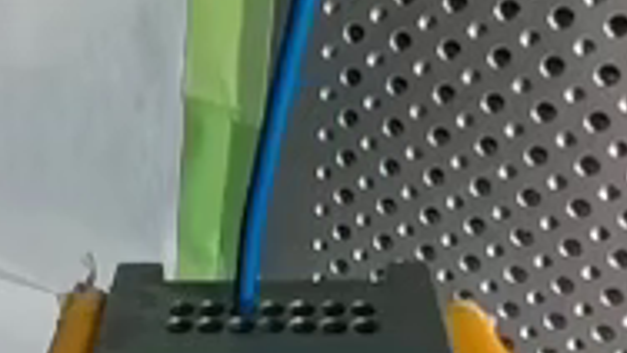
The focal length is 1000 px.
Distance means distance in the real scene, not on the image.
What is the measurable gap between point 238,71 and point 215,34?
19mm

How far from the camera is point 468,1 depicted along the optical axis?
1.288 ft

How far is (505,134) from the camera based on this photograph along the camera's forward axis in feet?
1.36

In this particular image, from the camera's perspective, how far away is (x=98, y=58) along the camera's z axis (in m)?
0.47

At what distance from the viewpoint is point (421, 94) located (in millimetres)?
419

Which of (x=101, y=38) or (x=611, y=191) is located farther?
(x=101, y=38)

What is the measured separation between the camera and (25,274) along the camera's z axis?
22.73 inches

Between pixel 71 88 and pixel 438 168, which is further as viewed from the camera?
pixel 71 88

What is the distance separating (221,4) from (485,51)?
0.373 ft

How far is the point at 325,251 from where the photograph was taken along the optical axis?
1.568 feet

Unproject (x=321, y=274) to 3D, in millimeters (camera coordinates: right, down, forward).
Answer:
(4, 48, 486)

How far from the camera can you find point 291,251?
1.590 ft

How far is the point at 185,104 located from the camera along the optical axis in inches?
18.25

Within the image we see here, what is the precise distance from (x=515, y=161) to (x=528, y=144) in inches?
0.40

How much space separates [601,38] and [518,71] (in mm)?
34

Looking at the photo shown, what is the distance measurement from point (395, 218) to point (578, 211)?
3.10 inches

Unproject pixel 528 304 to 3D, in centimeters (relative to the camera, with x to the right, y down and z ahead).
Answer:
(9.5, 5.7, 45.3)

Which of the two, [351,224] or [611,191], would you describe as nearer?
[611,191]

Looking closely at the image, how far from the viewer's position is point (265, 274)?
0.50 meters

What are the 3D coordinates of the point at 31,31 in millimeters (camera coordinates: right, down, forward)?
(-137, -70, 482)

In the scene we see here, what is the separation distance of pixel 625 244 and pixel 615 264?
0.01 m
